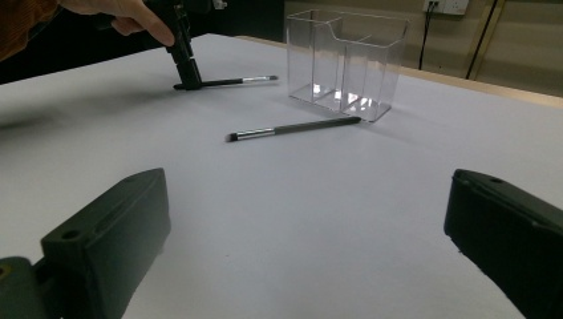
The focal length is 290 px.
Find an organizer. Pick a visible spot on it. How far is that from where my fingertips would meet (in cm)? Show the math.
Where the fingertips would meet: at (303, 175), depth: about 11.2 cm
Organizer: at (344, 45), depth: about 30.4 cm
Forward = object depth - fingertip depth = 30.4 - 11.2 = 19.2 cm
Right of the fingertips: about 5.8 cm
Down from the fingertips: about -12.6 cm
Straight-line distance = sqrt(forward^2 + right^2 + down^2) = sqrt(19.2^2 + 5.8^2 + (-12.6)^2) = 23.7 cm
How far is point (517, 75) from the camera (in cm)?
120.9
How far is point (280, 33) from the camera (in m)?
1.459
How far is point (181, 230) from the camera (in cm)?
21.3
